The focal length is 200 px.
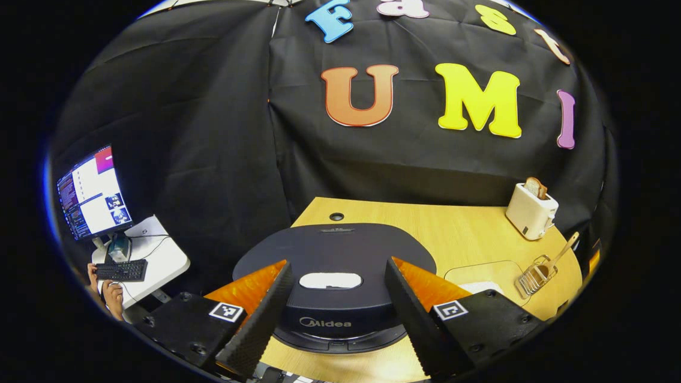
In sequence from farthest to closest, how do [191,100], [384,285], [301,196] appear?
[301,196] → [191,100] → [384,285]

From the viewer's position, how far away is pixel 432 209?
0.664 meters

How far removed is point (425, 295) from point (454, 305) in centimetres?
2.5

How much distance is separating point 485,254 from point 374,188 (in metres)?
0.512

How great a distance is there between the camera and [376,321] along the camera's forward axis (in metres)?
0.112

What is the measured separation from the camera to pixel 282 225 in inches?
40.51

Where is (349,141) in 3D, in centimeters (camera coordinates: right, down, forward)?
(3.5, -21.9, 72.1)

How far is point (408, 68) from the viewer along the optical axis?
523mm

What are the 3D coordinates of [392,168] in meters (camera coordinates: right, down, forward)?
(0.198, -0.096, 0.699)

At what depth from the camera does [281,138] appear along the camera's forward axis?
32.72 inches

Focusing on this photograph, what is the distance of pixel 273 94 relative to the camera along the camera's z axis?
2.439 ft

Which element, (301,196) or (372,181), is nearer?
(372,181)

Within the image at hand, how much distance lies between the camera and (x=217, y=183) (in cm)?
70.2

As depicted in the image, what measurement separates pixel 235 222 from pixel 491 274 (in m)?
1.008

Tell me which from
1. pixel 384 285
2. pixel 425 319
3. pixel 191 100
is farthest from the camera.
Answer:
pixel 191 100

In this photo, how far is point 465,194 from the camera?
0.634 meters

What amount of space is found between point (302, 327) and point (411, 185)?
2.244 ft

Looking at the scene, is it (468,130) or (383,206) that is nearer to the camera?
(468,130)

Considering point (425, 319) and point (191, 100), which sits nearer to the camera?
point (425, 319)

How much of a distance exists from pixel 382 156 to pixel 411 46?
20.41 inches

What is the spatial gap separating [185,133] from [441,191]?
3.424 ft

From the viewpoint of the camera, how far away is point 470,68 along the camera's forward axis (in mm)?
398

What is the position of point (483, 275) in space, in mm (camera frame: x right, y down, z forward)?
(353, 240, 329)
